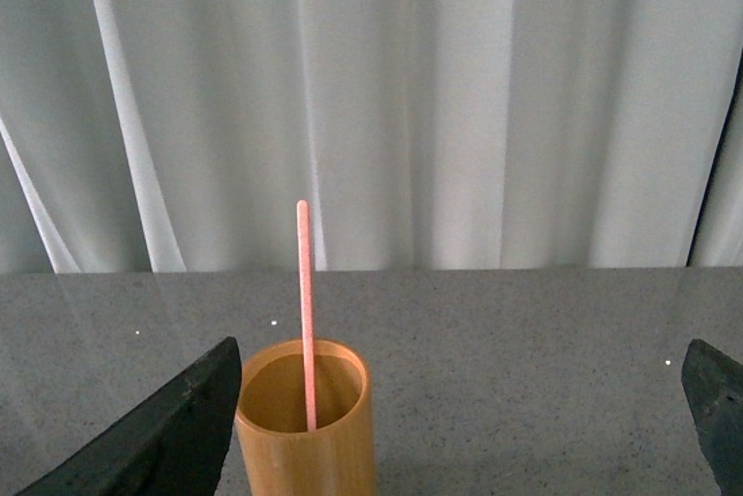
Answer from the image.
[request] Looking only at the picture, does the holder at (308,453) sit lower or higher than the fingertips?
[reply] In the picture, the holder at (308,453) appears lower than the fingertips.
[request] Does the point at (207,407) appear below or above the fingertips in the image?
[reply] In the image, the point at (207,407) is below the fingertips.
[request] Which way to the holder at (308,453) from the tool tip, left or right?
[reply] Left, no doubt.
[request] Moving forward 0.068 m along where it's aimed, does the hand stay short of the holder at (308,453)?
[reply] Yep
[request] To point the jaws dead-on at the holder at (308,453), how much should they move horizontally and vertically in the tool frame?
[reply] It's 0.061 m to the left and 0.174 m down in the gripper's frame.
